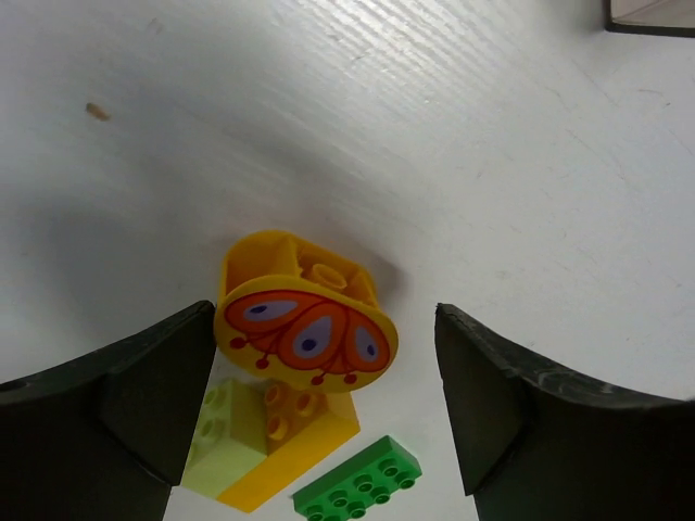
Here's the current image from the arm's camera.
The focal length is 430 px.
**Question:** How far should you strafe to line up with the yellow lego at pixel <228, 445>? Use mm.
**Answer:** My estimate is 35 mm to the left.

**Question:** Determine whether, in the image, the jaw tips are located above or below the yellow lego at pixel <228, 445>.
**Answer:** The jaw tips appear above the yellow lego at pixel <228, 445> in the image.

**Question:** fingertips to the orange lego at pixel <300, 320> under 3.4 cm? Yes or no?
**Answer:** yes

